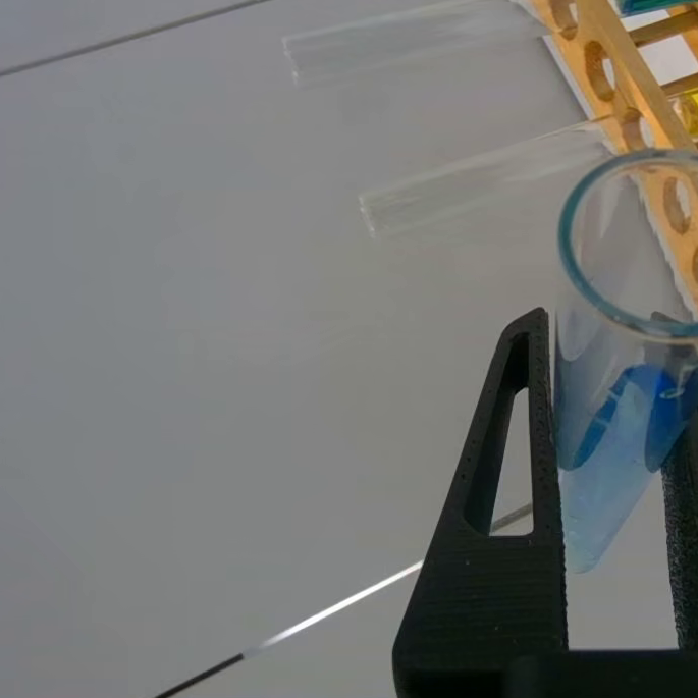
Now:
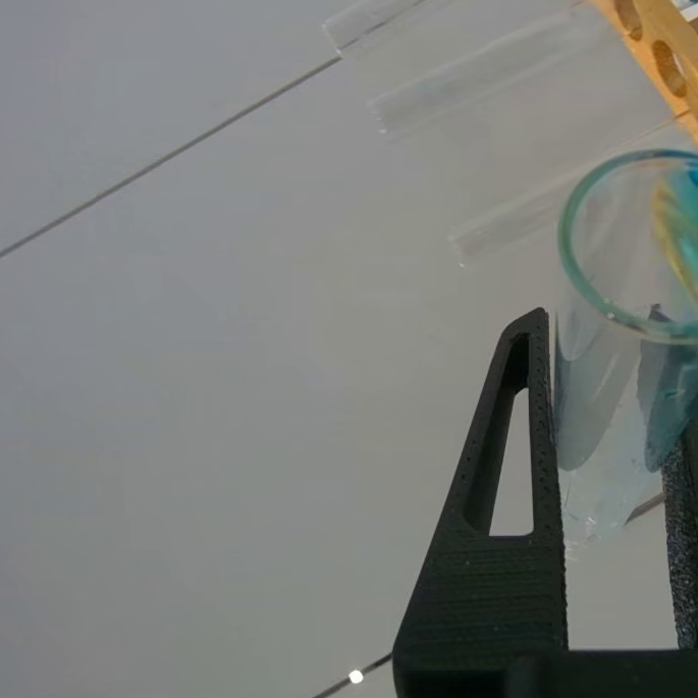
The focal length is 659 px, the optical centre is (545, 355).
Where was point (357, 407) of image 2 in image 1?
[203, 390]
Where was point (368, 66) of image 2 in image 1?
[258, 26]
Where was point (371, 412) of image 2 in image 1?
[219, 397]
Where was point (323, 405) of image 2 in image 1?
[162, 385]
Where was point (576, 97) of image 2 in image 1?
[479, 100]
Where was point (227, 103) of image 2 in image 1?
[81, 32]
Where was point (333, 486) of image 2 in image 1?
[164, 477]
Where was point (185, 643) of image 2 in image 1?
out of view
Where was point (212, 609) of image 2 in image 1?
out of view
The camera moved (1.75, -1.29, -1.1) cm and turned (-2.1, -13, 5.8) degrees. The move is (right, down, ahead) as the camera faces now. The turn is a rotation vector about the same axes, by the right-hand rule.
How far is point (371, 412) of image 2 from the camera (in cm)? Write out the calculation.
In image 1: (219, 397)
Lens distortion: small
Corrected for the turn = (219, 397) rotated by (2.1, 13, -5.8) degrees = (393, 393)
Parallax in x = 393 - 371 = 22 px
Pixels from centre = 393 - 545 = -152 px
Depth = (focal length × move right - pixels from centre × move ahead) / parallax = (659 × 1.75 - (-152) × (-1.1)) / 22 = (1153.25 - 167.2) / 22 = 986.05 / 22 = 44.8 cm
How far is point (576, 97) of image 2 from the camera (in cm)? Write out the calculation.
In image 1: (479, 100)
Lens distortion: small
Corrected for the turn = (479, 100) rotated by (2.1, 13, -5.8) degrees = (602, 73)
Parallax in x = 602 - 576 = 26 px
Pixels from centre = 602 - 545 = 57 px
Depth = (focal length × move right - pixels from centre × move ahead) / parallax = (659 × 1.75 - 57 × (-1.1)) / 26 = (1153.25 - (-62.7)) / 26 = 1215.95 / 26 = 46.8 cm
